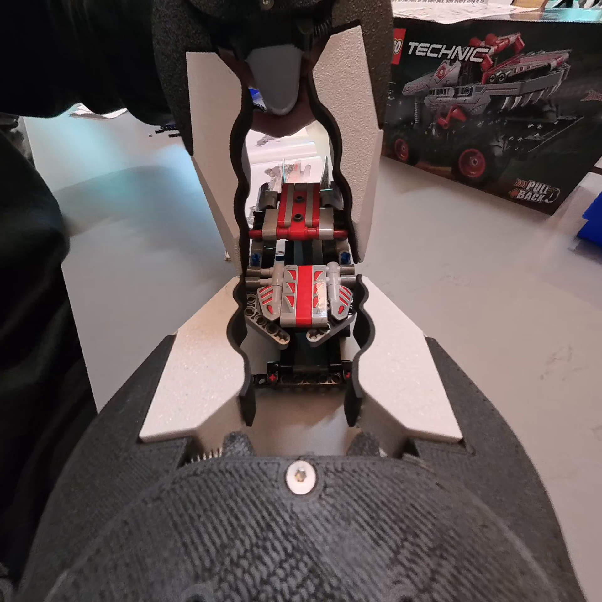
From the camera, how far is the spot at column 165, row 144 (cm)?
Approx. 45.5 cm
From the camera, how far is the spot at column 177, row 75 (cm)?
Approx. 11.4 cm
From the camera, how far is the spot at column 276, row 98 (cm)?
Approx. 15.0 cm
From the camera, how far is the spot at column 29, row 453 (cm)?
Approx. 21.1 cm
From the camera, how far is the spot at column 152, row 221 (cm)?
Approx. 30.6 cm
